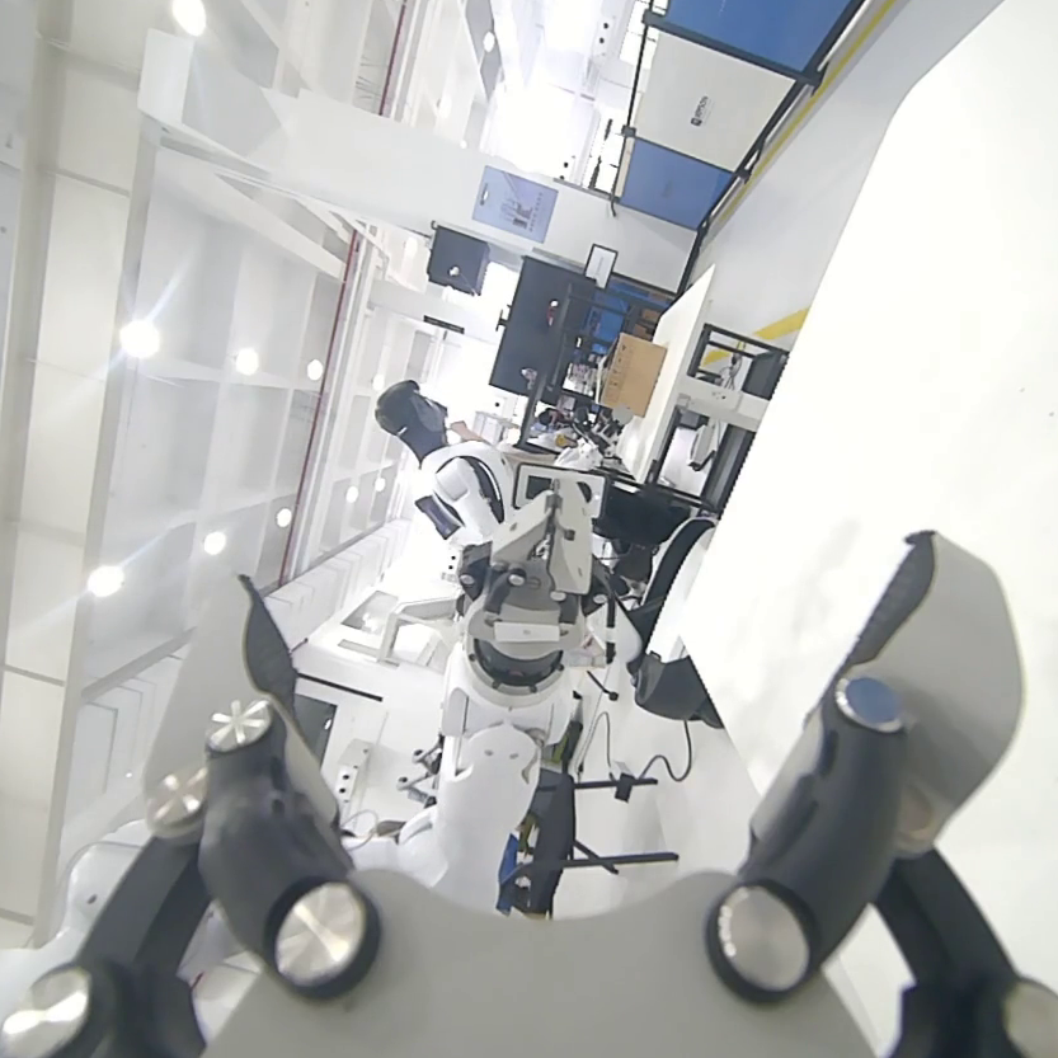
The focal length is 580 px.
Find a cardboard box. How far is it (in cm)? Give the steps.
Position in the image: (635, 363)
Edge pixels: (620, 407), (643, 340)
Size in pixels = √((643 − 620)² + (407 − 340)²) = 71 px
Physical size ≈ 21.2 cm
Distance from the camera = focal length × physical size / size in pixels = 580 × 21.2 / 71 = 173.2 cm
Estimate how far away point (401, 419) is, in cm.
187.7
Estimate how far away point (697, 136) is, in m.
3.774
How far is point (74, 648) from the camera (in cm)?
395.7
